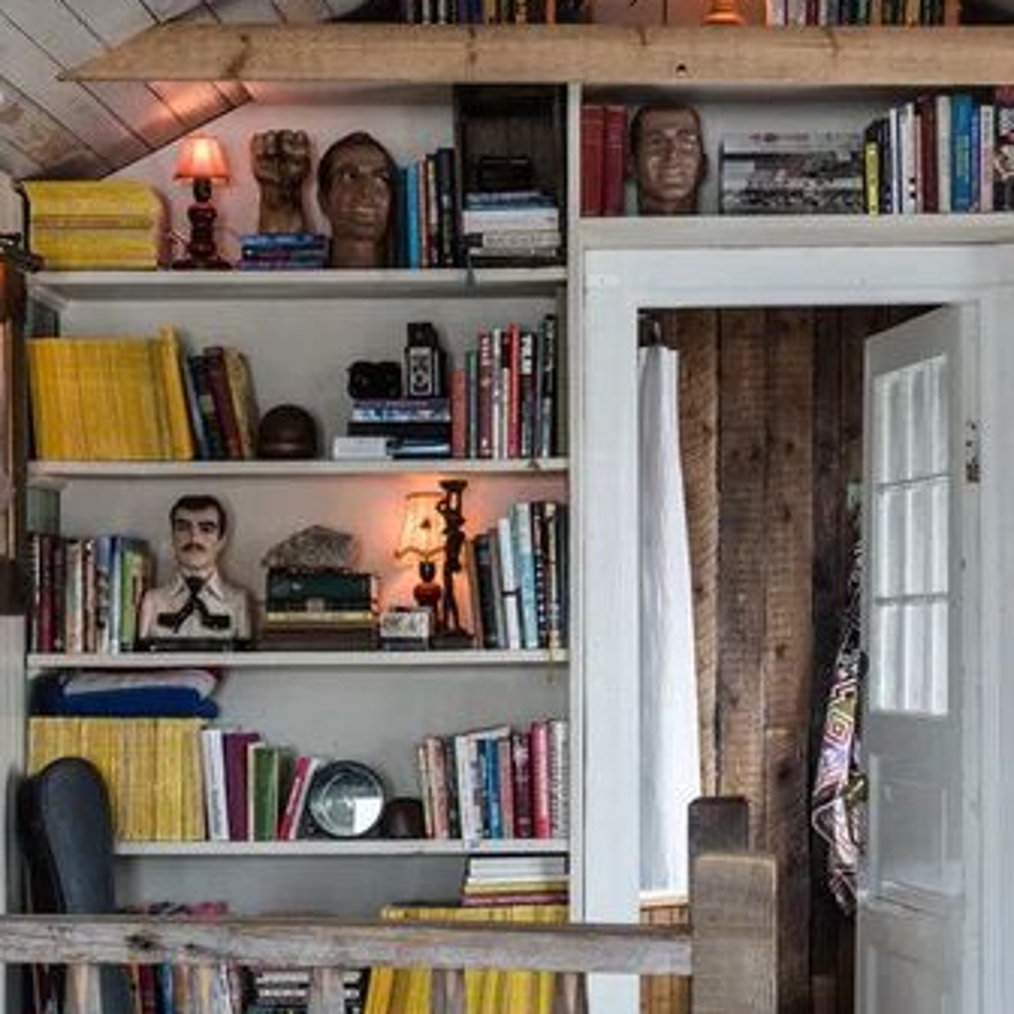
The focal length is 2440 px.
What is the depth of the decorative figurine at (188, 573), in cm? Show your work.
Endpoints: (194, 492), (194, 651)
Real span ≈ 34.8 cm
Apparent span = 651 − 492 = 159 px
Depth = focal length × real span / apparent span = 2440 × 34.8 / 159 = 534.0 cm
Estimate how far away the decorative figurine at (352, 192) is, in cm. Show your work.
Endpoints: (357, 132), (357, 270)
Real span ≈ 30.3 cm
Apparent span = 270 − 132 = 138 px
Depth = focal length × real span / apparent span = 2440 × 30.3 / 138 = 535.7 cm
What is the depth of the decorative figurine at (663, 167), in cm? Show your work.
Endpoints: (669, 103), (669, 217)
Real span ≈ 25.4 cm
Apparent span = 217 − 103 = 114 px
Depth = focal length × real span / apparent span = 2440 × 25.4 / 114 = 543.6 cm
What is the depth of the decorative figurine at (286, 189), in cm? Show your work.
Endpoints: (281, 129), (285, 236)
Real span ≈ 23.9 cm
Apparent span = √((285 − 281)² + (236 − 129)²) = 107 px
Depth = focal length × real span / apparent span = 2440 × 23.9 / 107 = 545.0 cm
